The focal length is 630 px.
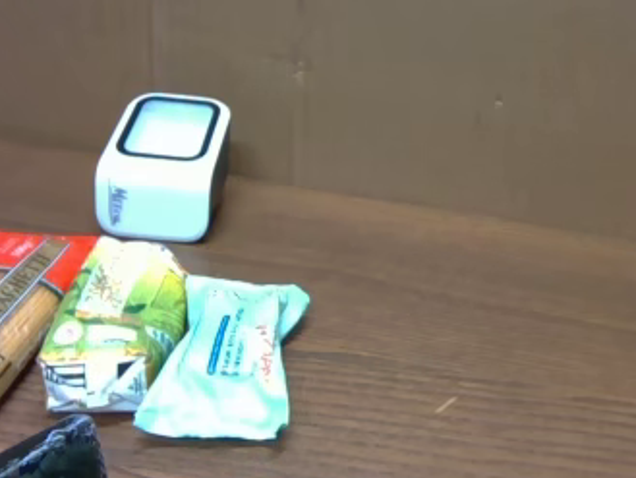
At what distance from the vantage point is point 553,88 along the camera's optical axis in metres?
0.553

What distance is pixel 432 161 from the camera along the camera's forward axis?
614mm

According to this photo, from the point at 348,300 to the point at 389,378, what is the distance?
0.290 feet

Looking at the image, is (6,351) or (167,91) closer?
(6,351)

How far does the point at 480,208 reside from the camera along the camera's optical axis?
24.50 inches

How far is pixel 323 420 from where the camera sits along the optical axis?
0.359 m

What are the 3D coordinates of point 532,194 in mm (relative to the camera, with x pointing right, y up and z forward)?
(214, 44, 602)

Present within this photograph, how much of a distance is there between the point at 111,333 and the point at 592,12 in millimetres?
459

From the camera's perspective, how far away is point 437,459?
33.6 centimetres

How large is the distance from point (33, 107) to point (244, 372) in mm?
484

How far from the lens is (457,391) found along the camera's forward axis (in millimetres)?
384

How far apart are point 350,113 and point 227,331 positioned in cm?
31.0

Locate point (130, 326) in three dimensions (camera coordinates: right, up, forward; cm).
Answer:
(-10.2, -4.8, 36.6)

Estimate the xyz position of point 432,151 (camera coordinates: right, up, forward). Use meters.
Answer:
(0.114, 0.086, 0.609)

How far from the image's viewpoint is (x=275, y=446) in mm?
342

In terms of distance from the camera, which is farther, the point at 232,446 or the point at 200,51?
the point at 200,51

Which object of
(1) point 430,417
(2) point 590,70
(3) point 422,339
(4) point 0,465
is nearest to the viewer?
(4) point 0,465

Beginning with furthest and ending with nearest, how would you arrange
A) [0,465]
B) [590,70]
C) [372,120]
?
[372,120], [590,70], [0,465]

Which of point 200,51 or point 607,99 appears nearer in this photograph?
point 607,99

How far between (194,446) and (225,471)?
24mm

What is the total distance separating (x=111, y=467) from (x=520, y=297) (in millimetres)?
314

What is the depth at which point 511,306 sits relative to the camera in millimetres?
474

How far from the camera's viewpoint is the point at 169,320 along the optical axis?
0.396 metres
